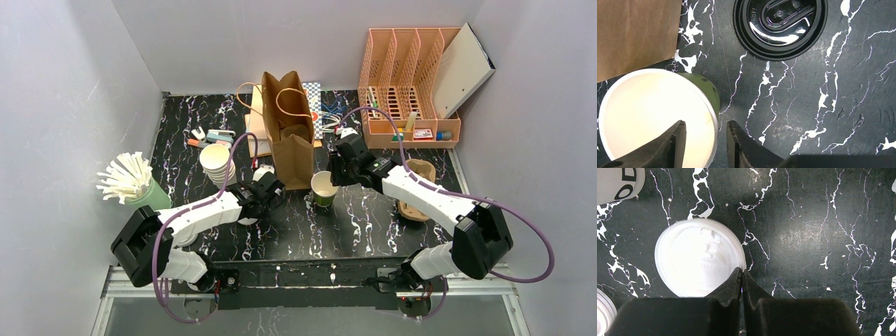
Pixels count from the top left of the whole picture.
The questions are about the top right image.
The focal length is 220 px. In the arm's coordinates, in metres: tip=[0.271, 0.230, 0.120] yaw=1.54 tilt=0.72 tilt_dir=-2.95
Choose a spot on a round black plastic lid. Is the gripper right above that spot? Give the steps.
Round black plastic lid: pixel (780, 16)
Going straight down, the gripper lands at: (724, 98)
Offset right in the picture ~ 0.055 m
Offset up in the picture ~ 0.084 m
Picture right, in the arm's axes = (cos(yaw), sin(yaw)) = (cos(1.54), sin(1.54)) = (0.031, 1.000)
Picture up, in the arm's axes = (-sin(yaw), cos(yaw)) = (-1.000, 0.031)
Move = offset right * picture right + offset up * picture up = 0.055 * (0.031, 1.000) + 0.084 * (-1.000, 0.031) = (-0.082, 0.058) m
Target = tip + move = (0.271, 0.230) + (-0.082, 0.058) = (0.189, 0.288) m
Distance to move = sqrt((-0.082)**2 + 0.058**2) = 0.100 m
Lined up (within 0.02 m)? 0.100 >= 0.02, so no
